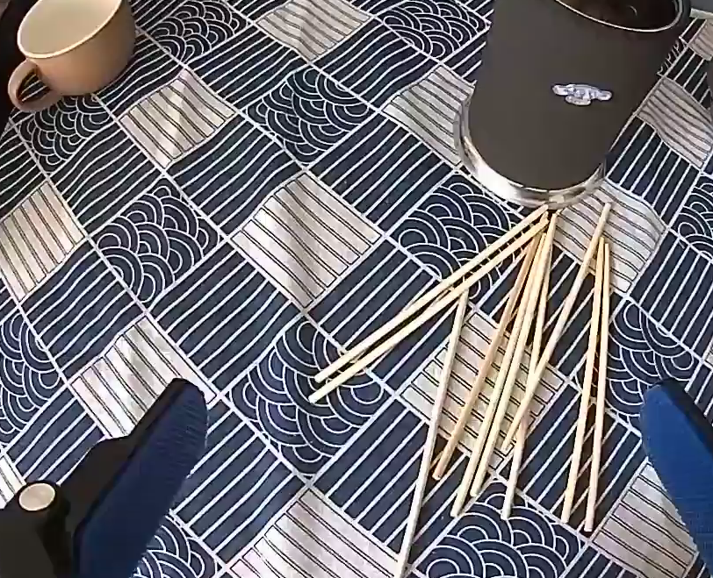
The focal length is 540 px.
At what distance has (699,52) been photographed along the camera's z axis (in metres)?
0.424

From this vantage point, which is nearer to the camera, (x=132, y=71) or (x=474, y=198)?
(x=474, y=198)

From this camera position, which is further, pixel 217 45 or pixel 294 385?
pixel 217 45

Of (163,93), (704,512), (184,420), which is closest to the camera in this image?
(704,512)

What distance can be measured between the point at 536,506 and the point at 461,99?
299mm

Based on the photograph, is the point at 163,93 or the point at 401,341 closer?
the point at 401,341

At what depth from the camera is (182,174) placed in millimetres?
369

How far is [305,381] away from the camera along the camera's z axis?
31.7 cm

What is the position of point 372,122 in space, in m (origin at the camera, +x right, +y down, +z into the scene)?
(0.011, -0.123, 0.386)

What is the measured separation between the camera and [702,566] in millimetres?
267

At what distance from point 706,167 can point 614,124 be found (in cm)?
16.2

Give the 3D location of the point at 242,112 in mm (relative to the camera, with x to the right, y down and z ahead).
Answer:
(-88, -130, 387)

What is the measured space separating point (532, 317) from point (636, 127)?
0.193 meters

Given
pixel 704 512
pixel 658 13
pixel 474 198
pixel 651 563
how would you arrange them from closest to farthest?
pixel 704 512
pixel 658 13
pixel 651 563
pixel 474 198

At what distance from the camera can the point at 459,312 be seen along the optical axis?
331 millimetres

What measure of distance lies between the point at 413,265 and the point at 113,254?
205 millimetres

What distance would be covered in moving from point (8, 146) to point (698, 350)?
0.560m

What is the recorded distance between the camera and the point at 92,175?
1.206 feet

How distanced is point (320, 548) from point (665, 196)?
34.7 centimetres

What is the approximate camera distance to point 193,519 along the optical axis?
0.947ft

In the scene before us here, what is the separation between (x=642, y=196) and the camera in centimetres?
35.8

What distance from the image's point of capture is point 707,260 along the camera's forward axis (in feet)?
1.127

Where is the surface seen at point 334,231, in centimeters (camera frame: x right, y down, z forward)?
(-1.4, -3.8, 35.5)
